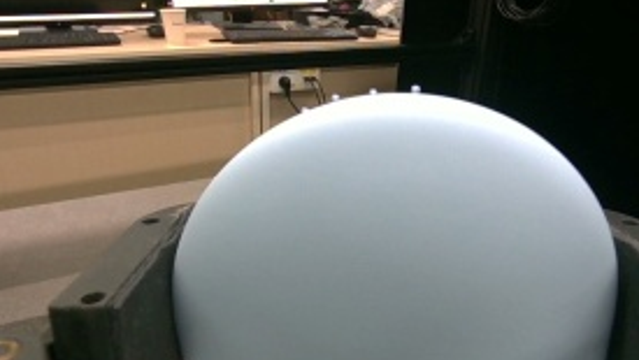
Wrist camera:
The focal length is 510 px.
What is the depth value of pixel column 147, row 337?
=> 7.7 cm
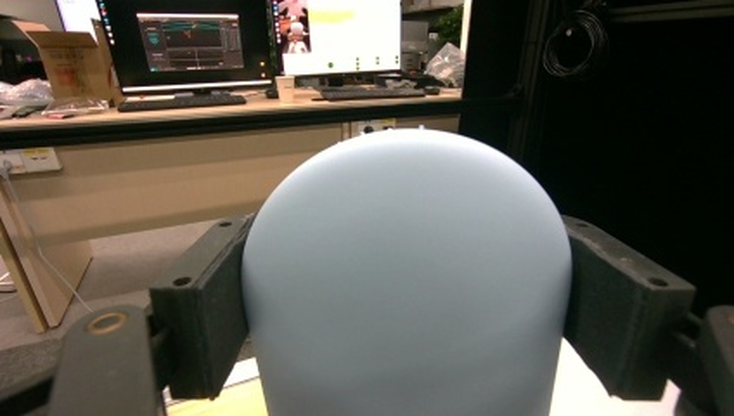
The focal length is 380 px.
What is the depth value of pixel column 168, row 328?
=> 7.0 cm
